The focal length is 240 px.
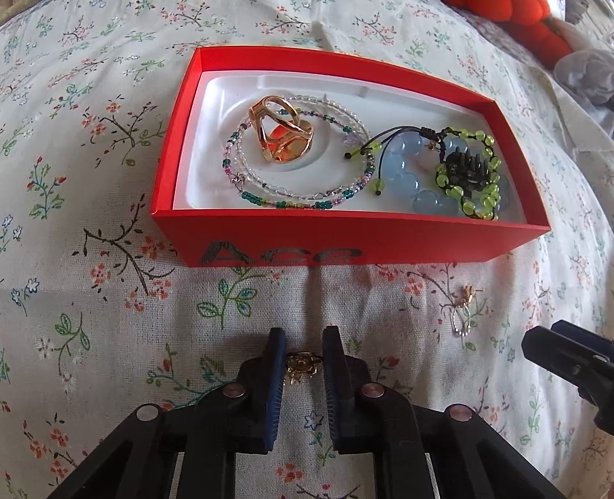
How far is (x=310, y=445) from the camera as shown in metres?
0.11

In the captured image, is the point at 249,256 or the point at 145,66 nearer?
the point at 249,256

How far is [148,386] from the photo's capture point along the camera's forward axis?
10.2 cm

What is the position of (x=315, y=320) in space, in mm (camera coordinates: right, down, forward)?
(4, 29, 131)

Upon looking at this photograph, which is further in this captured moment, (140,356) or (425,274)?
(425,274)

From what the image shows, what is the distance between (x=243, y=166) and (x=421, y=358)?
122mm

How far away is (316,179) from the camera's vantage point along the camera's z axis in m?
0.11

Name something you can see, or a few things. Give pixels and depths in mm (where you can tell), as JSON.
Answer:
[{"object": "green bead bracelet", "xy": [476, 181]}, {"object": "blue bead bracelet", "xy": [411, 172]}, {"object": "small gold ring", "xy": [300, 366]}, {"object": "thin bead necklace", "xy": [302, 200]}, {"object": "small bead ring", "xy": [464, 311]}, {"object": "red box", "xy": [345, 238], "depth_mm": 103}]

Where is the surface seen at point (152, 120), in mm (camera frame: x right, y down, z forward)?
(-96, -85, 140)

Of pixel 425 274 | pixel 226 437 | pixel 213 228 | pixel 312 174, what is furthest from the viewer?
pixel 425 274

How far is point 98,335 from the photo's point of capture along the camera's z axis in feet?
0.33

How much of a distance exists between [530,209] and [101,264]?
8.79 inches

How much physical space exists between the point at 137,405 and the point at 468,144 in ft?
0.68

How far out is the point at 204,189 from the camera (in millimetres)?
98

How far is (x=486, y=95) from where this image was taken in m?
0.28

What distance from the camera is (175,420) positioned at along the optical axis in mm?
66

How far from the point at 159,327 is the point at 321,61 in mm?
148

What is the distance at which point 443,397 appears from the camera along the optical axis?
0.12 metres
